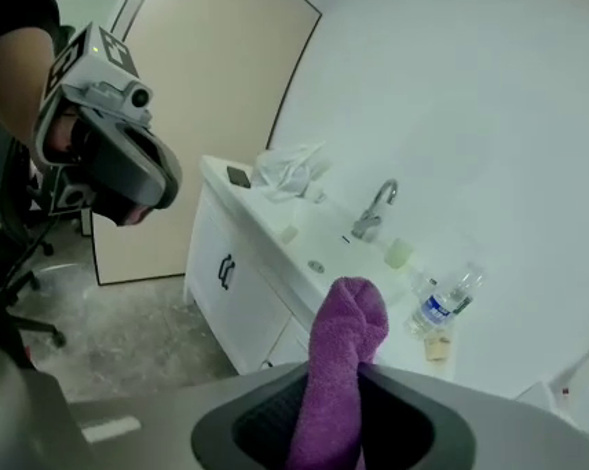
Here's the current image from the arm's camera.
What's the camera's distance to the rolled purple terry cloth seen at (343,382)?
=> 3.0 inches
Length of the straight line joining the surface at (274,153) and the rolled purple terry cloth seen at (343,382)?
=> 34.8 inches
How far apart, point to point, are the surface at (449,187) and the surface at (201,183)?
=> 49.4 inches
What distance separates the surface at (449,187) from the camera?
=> 24.1 inches
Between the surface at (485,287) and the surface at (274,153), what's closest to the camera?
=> the surface at (485,287)
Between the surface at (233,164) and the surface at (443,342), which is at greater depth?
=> the surface at (233,164)
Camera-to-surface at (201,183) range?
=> 48.2 inches
